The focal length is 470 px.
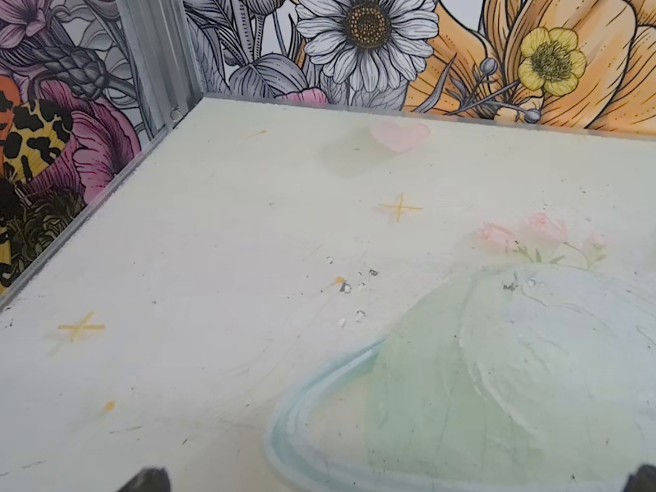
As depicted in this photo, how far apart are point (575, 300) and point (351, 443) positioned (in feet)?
0.483

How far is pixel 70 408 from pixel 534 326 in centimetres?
22.9

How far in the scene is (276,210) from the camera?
0.330 meters

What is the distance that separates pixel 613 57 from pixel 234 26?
13.67 inches

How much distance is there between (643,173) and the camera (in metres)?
0.330

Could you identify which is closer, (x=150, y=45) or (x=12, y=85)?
(x=12, y=85)

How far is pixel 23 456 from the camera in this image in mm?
223

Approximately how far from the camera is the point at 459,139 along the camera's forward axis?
381 mm

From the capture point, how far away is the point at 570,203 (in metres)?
0.312

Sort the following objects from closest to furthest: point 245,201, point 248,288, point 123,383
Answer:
point 123,383 → point 248,288 → point 245,201

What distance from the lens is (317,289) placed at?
10.86 inches

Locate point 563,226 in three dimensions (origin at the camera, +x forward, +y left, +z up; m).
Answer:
(0.296, -0.159, 0.012)

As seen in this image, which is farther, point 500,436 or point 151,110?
point 151,110

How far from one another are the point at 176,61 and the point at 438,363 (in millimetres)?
372

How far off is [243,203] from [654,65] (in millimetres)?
361

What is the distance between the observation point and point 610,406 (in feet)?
0.677

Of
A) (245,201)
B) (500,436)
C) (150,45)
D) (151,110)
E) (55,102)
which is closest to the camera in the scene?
(500,436)

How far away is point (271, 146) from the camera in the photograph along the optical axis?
15.35 inches

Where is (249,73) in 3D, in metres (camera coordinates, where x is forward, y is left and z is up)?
(0.483, 0.076, 0.163)

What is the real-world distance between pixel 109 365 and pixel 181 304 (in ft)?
0.144

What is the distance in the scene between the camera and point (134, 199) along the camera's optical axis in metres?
0.349

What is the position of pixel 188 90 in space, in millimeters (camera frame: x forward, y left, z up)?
(490, 134, 146)
